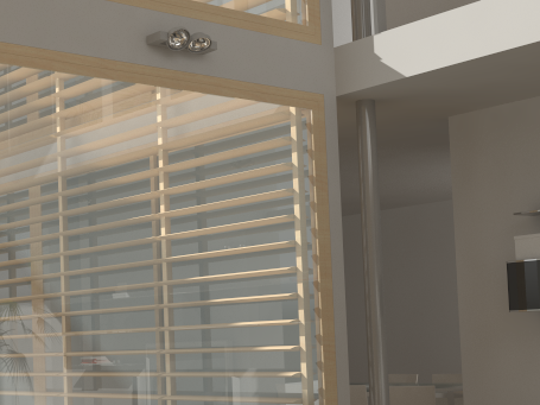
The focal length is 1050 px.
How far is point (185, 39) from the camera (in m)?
5.45
